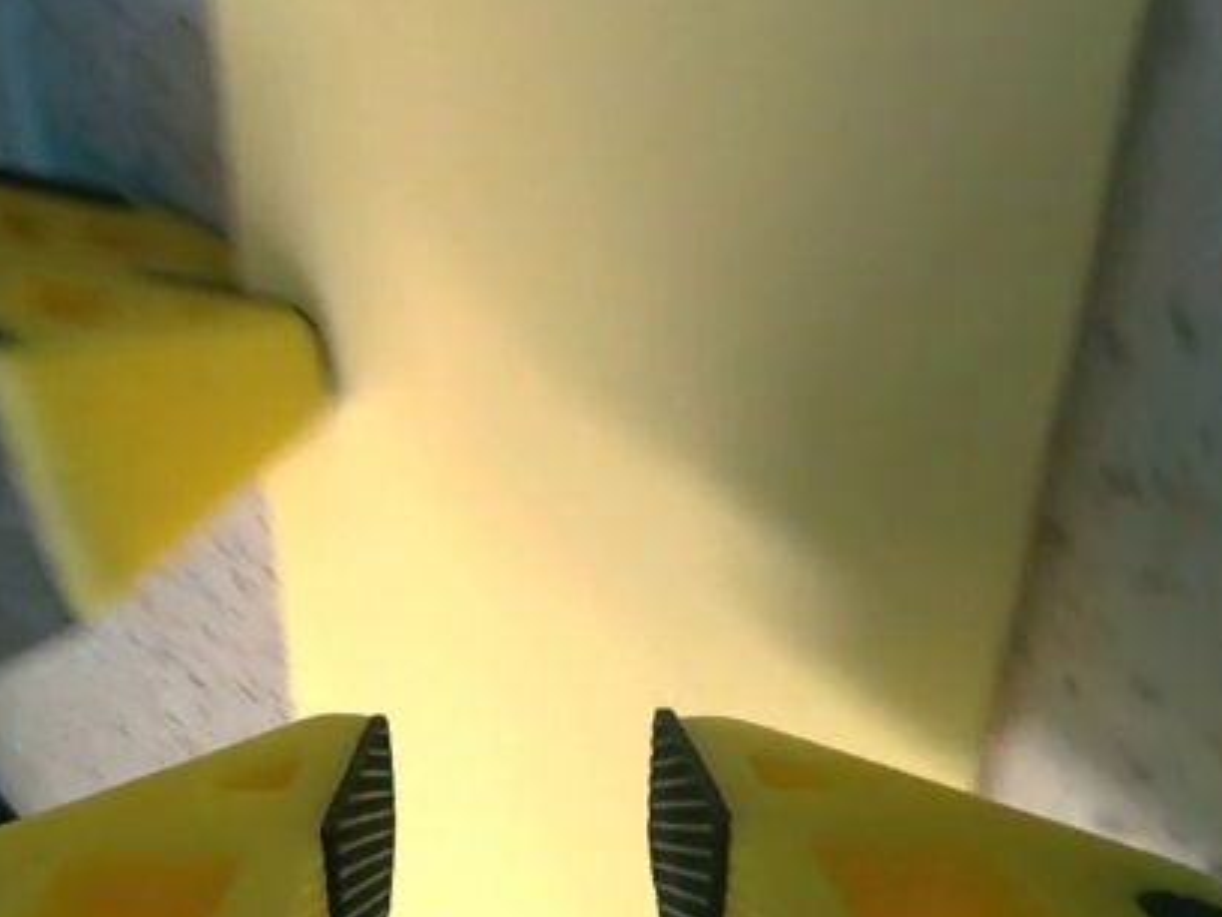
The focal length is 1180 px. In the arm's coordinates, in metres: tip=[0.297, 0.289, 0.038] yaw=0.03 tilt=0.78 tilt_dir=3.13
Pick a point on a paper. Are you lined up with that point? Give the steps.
Paper: pixel (744, 112)
Going straight down, the gripper lands at: (736, 603)
Gap right in the picture ≈ -0.002 m
Gap up in the picture ≈ 0.047 m
Picture right, in the arm's axes = (cos(yaw), sin(yaw)) = (cos(0.03), sin(0.03)) = (1.000, 0.030)
Picture up, in the arm's axes = (-sin(yaw), cos(yaw)) = (-0.030, 1.000)
Move = gap right × picture right + gap up × picture up = -0.002 × (1.000, 0.030) + 0.047 × (-0.030, 1.000) = (-0.003, 0.047) m
Goal = tip + move = (0.297, 0.289) + (-0.003, 0.047) = (0.294, 0.336) m
Distance to move = √((-0.003)² + 0.047²) = 0.047 m
Lined up (within 0.02 m)? 0.047 ≥ 0.02, so no
